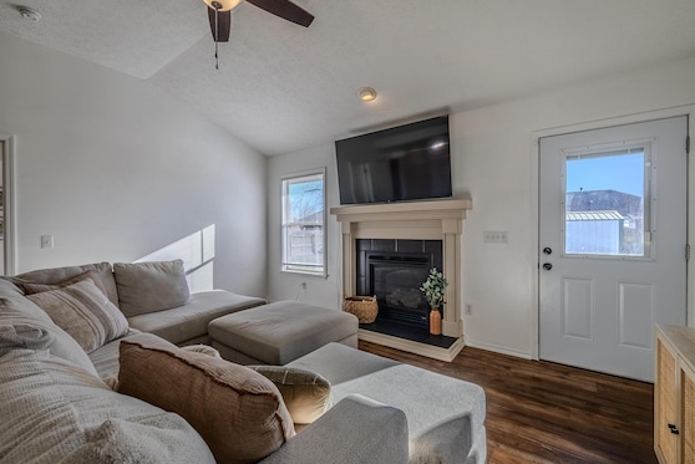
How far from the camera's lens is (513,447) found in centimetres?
168

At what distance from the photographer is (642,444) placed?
1.70 meters

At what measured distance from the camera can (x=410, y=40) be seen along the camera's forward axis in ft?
7.45

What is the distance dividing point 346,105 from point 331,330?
2211 mm

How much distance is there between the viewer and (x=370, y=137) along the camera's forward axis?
11.3 feet

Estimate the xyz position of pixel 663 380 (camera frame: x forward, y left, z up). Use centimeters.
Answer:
(150, -149, -70)

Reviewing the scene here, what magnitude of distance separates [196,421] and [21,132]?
11.0ft

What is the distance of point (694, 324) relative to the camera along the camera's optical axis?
2141mm

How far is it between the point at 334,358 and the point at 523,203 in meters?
2.15

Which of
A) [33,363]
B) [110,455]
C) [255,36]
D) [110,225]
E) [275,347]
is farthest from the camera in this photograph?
[110,225]

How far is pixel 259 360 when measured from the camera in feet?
6.60

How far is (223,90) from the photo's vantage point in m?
3.18

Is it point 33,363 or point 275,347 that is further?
point 275,347

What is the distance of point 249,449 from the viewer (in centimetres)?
67

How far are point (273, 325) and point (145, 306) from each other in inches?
45.3

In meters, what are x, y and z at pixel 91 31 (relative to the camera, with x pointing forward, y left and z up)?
(2.48, 2.13, 1.66)

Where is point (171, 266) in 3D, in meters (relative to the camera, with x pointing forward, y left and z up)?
(2.80, 1.64, -0.32)

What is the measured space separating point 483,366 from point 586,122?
2.13m

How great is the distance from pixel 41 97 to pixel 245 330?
280 centimetres

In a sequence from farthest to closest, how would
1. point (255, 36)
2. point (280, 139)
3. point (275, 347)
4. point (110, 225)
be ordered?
point (280, 139), point (110, 225), point (255, 36), point (275, 347)

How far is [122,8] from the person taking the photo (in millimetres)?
2236

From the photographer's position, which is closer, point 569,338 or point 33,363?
point 33,363

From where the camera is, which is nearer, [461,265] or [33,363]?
[33,363]
